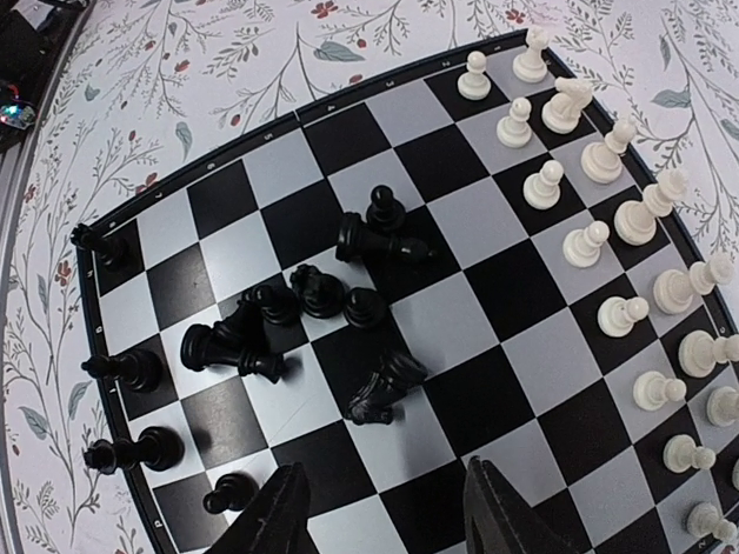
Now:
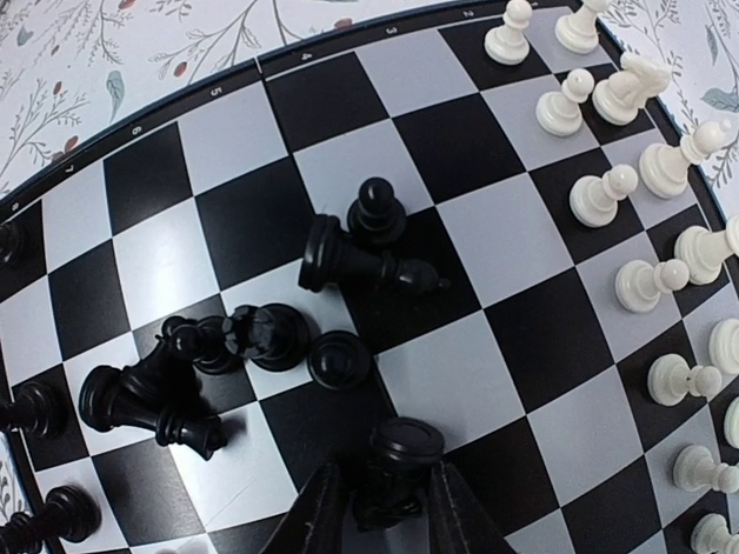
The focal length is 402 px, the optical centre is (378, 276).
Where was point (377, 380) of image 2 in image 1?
[391, 322]
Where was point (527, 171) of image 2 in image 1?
[491, 175]
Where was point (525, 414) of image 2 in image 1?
[499, 343]
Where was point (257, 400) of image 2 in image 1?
[309, 342]
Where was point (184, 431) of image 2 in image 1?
[258, 363]
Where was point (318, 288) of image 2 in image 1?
[348, 259]
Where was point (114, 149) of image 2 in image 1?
[194, 180]
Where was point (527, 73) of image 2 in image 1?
[491, 104]
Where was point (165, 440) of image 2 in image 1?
[244, 371]
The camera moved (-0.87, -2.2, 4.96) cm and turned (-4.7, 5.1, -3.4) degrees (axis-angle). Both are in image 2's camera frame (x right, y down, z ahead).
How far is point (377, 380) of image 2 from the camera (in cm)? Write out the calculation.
Match in image 1: (391, 322)
Lens distortion: small
With the camera's turn undone = (391, 322) rotated by (4.7, -5.1, 3.4) degrees = (353, 288)
Disparity in y = 288 - 380 = -92 px
Pixels from centre = 288 - 276 = 12 px
Depth = (focal length · move down - pixels from centre · move ahead) / disparity = (402 · (-2.2) - 12 · 4.96) / (-92) = (-884.4 - 59.52) / (-92) = -943.92 / (-92) = 10.3 cm
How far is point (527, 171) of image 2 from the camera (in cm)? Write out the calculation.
Match in image 1: (491, 175)
Lens distortion: too large to triangulate
Depth ≈ 11.3 cm
